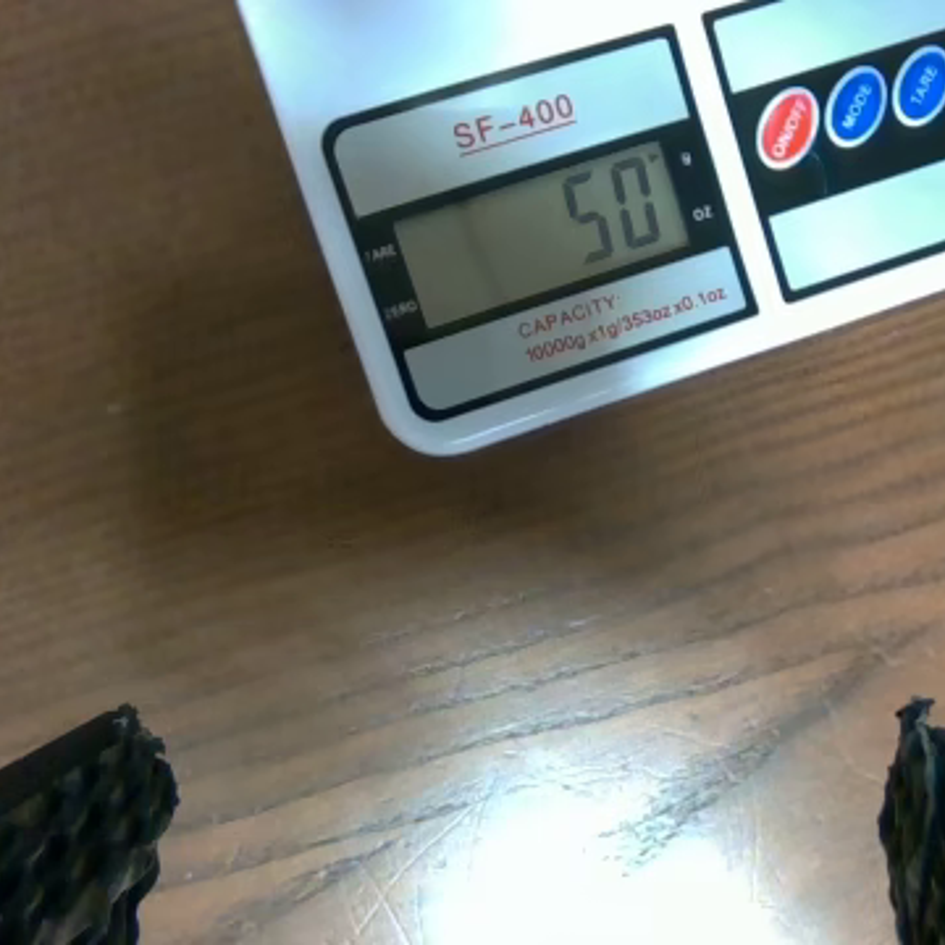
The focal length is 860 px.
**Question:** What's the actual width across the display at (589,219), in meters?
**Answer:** About 0.019 meters.

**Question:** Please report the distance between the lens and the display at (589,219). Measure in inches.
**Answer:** Somewhere near 6.1 inches.

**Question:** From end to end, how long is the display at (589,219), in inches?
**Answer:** That's around 2.0 inches.

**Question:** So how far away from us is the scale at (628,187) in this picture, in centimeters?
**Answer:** It's roughly 15.5 centimeters from the lens.

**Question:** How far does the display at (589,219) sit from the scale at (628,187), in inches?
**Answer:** 0.4 inches or so.

